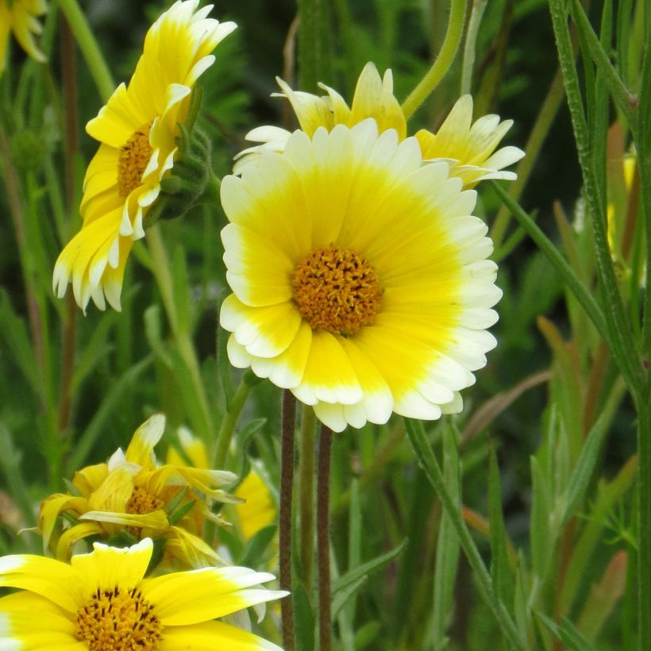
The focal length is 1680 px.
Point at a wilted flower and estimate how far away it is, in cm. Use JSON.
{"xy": [139, 502], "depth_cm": 27.4}
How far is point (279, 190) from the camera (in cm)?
26.0
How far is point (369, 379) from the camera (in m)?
0.262
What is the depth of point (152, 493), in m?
0.276
